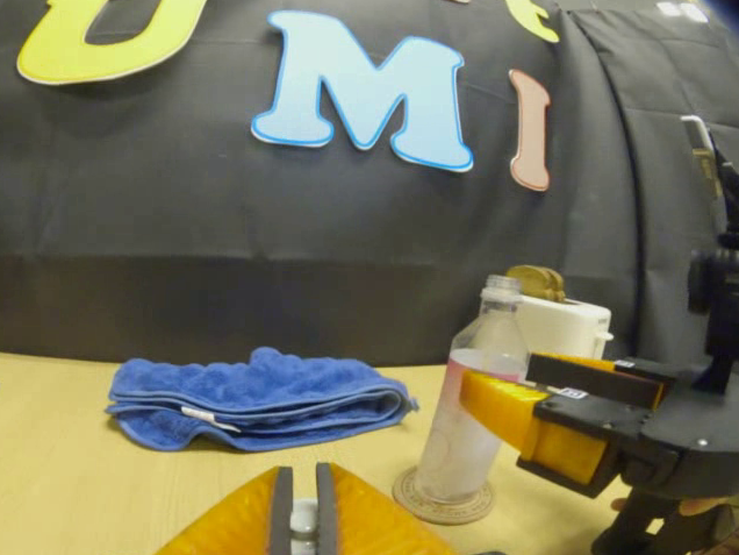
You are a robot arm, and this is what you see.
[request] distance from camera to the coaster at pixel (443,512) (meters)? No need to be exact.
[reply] 0.24 meters.
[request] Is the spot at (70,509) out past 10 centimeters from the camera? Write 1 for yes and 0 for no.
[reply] 1
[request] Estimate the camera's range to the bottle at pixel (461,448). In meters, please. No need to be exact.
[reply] 0.24 meters.
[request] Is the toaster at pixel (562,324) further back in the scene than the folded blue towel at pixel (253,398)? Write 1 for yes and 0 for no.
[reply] 1
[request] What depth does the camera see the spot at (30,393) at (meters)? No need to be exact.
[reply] 0.30 meters.
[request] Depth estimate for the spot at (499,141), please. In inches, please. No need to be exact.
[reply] 25 inches.
